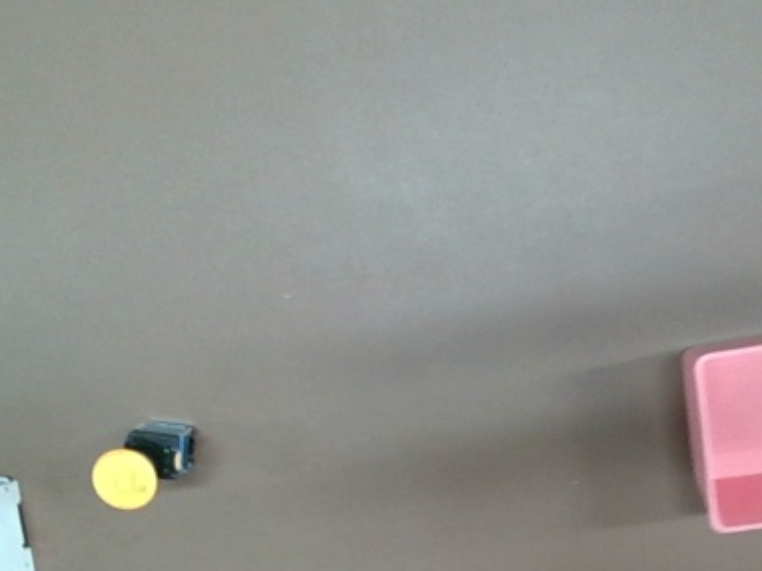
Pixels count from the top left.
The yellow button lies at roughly 47 cm from the camera.
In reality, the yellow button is 4 cm wide.
